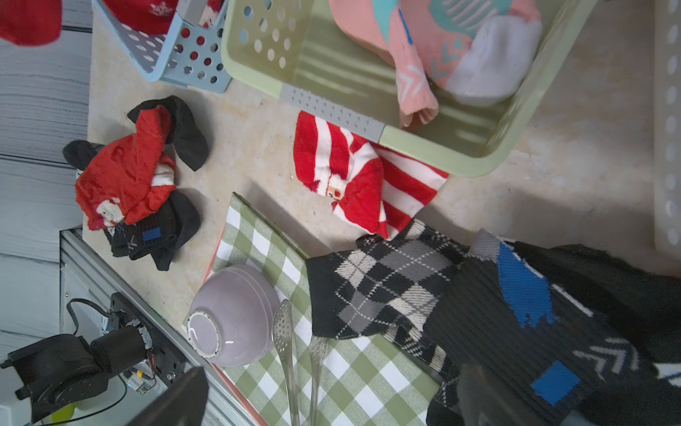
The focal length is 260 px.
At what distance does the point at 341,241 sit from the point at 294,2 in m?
0.201

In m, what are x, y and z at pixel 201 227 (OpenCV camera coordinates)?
(-0.191, 0.020, 0.350)

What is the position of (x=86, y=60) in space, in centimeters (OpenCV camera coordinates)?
(-44.0, -24.5, 44.9)

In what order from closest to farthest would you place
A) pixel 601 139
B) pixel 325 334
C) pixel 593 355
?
pixel 593 355, pixel 601 139, pixel 325 334

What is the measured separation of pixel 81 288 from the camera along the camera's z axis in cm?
51.0

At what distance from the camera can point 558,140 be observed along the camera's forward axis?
7.32 inches

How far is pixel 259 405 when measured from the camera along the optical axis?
323mm

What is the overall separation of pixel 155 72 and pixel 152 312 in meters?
0.374

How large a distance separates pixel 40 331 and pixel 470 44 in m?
0.932

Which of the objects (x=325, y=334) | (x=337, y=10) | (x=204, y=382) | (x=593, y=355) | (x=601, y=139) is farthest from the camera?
(x=325, y=334)

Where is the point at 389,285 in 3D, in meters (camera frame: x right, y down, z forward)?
(0.039, 0.055, 0.205)

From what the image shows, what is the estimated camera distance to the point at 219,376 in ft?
1.195

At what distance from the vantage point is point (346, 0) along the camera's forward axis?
200mm

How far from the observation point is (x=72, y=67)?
43.8cm

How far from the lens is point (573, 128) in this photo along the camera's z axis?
18.2cm

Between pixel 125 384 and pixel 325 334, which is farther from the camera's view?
pixel 125 384

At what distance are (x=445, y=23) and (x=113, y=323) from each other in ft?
2.053

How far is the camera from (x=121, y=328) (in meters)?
0.407

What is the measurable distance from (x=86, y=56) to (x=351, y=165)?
54.3 cm

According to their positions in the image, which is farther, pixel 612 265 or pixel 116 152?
pixel 116 152

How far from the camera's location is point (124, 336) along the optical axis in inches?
15.59

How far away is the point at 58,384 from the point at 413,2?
1.794 ft

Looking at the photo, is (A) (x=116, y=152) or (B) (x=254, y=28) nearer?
(B) (x=254, y=28)
